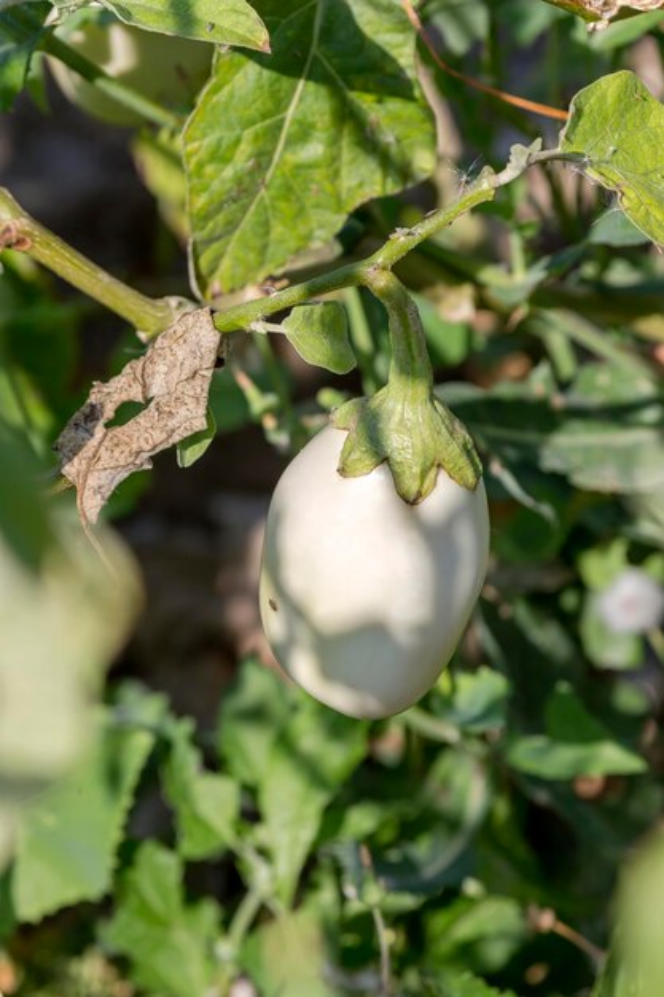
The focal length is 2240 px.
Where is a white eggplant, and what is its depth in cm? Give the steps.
Pixel: (368, 580)
Opposite edges: (339, 430), (371, 717)
Size in pixels = sqrt((371 - 339)^2 + (717 - 430)^2) = 289 px
True size: about 7.1 cm
Distance from the camera = focal length * true size / size in pixels = 2240 * 7.1 / 289 = 55.0 cm
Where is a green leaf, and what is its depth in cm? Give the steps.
Pixel: (83, 816)
Opposite edges: (27, 921), (148, 696)
Size in pixels = sqrt((148 - 27)^2 + (921 - 696)^2) = 255 px
True size: about 9.2 cm
Distance from the camera = focal length * true size / size in pixels = 2240 * 9.2 / 255 = 80.8 cm
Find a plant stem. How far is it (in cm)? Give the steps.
Pixel: (390, 246)
Opposite edges: (222, 332), (575, 153)
Size in pixels = sqrt((575 - 222)^2 + (332 - 153)^2) = 396 px
True size: about 9.3 cm
Distance from the camera = focal length * true size / size in pixels = 2240 * 9.3 / 396 = 52.6 cm
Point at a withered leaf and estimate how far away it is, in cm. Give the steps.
Pixel: (153, 424)
Opposite edges: (77, 489), (214, 325)
Size in pixels = sqrt((214 - 77)^2 + (489 - 325)^2) = 214 px
True size: about 5.3 cm
Distance from the camera = focal length * true size / size in pixels = 2240 * 5.3 / 214 = 55.5 cm
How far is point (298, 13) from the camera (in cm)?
63.6
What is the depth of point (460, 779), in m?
0.82
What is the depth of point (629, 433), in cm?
81.9
